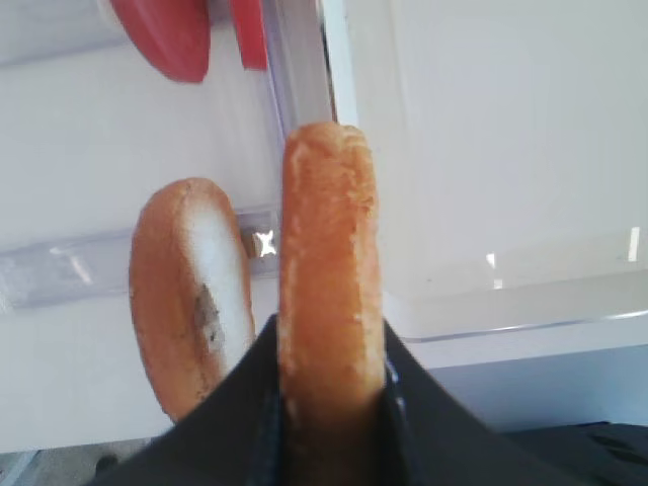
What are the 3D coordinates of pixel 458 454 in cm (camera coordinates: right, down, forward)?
(1.7, 3.0, 6.5)

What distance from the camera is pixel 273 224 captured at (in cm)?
24.6

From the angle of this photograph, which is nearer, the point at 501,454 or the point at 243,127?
the point at 501,454

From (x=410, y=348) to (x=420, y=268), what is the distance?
0.050m

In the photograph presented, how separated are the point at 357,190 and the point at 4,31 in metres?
0.212

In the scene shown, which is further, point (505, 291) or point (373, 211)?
point (505, 291)

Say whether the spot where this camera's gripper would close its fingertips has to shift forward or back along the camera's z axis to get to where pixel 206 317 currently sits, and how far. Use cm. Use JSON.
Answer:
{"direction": "forward", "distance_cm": 5.1}

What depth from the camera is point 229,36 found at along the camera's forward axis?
217mm

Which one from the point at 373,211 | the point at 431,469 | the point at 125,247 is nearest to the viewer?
the point at 431,469

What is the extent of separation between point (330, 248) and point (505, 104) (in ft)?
0.565

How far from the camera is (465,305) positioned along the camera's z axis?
10.01 inches

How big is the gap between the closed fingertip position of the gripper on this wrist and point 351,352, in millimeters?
43

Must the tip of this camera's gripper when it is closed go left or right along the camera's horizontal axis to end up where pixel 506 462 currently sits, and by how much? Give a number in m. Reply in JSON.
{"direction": "right", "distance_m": 0.022}

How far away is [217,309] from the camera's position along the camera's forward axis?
18.4cm

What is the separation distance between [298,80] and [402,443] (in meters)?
0.181

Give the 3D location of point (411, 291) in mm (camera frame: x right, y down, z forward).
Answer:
(45, 37, 259)

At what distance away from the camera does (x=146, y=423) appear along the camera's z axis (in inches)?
11.65

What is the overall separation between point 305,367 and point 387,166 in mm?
168

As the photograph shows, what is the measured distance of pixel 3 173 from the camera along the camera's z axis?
0.799 feet

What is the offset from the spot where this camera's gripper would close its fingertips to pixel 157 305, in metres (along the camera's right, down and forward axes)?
(-0.054, -0.001, 0.035)

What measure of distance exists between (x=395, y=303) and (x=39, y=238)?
18.5cm

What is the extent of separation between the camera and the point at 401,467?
6.7cm

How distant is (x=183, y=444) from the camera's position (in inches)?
2.61

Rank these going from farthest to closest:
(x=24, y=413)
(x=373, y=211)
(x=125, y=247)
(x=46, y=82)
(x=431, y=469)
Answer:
(x=24, y=413) > (x=125, y=247) > (x=46, y=82) > (x=373, y=211) > (x=431, y=469)

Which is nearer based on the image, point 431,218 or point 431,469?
point 431,469

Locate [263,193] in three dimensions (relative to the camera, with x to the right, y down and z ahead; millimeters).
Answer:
(-30, -13, 242)

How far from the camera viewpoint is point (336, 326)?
7.9 cm
